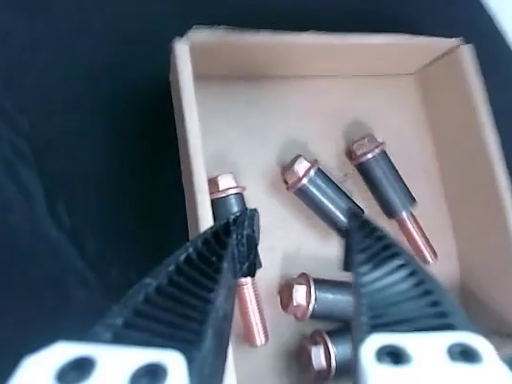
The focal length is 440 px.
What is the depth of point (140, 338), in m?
0.081
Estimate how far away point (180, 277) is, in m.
0.097
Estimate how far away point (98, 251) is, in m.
0.201
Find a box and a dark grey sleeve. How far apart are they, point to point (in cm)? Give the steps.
Box: pixel (485, 197), depth ≈ 24.0 cm
Dark grey sleeve: pixel (386, 179), depth ≈ 24.1 cm
Offset across the image ≈ 5.4 cm
Depth offset = 24.1 - 24.0 = 0.1 cm
Total distance = √(offset across the image² + depth offset²) = √(5.4² + 0.1²) = 5.4 cm
